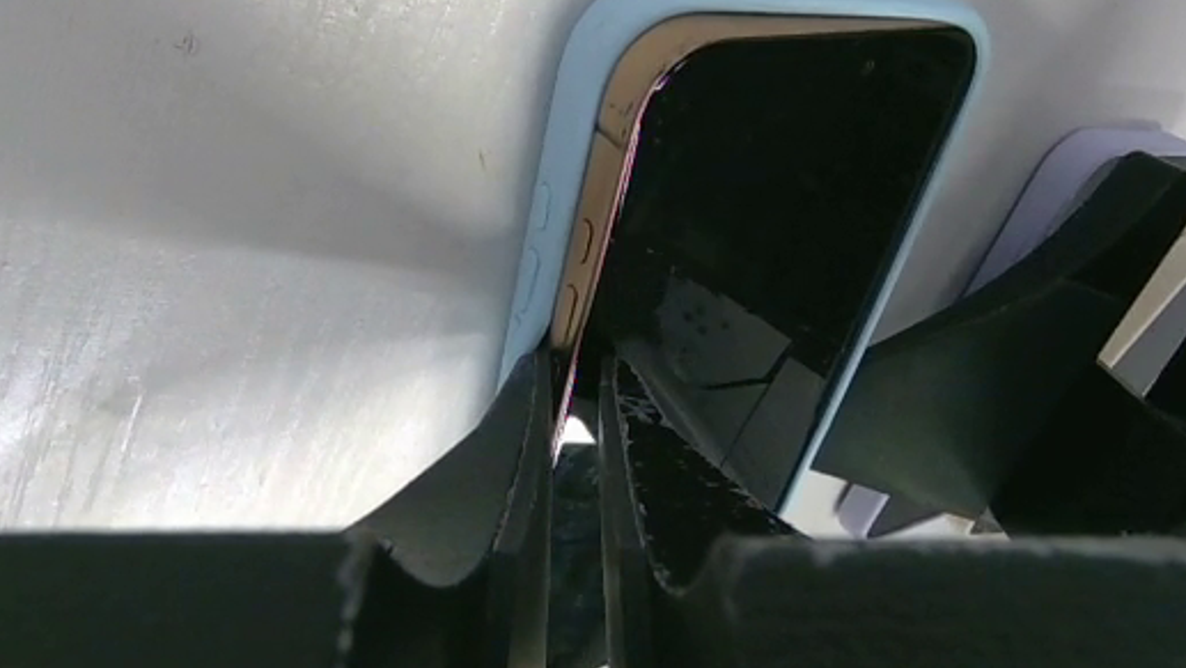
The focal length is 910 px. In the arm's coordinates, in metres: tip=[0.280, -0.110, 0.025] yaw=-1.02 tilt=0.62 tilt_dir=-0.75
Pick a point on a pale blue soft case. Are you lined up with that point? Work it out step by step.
Pale blue soft case: at (631, 8)
Going straight down, the gripper lands at: (521, 334)
Error right in the image ≈ 0.020 m
Error up in the image ≈ 0.054 m
Image right, in the arm's axes = (cos(yaw), sin(yaw)) = (cos(-1.02), sin(-1.02)) = (0.523, -0.852)
Image up, in the arm's axes = (-sin(yaw), cos(yaw)) = (0.852, 0.523)
Move = error right · image right + error up · image up = 0.020 · (0.523, -0.852) + 0.054 · (0.852, 0.523) = (0.056, 0.011) m
New position = tip + move = (0.280, -0.110) + (0.056, 0.011) = (0.336, -0.099) m
Distance to move = √(0.056² + 0.011²) = 0.057 m
Lined up (within 0.02 m)? 0.057 ≥ 0.02, so no
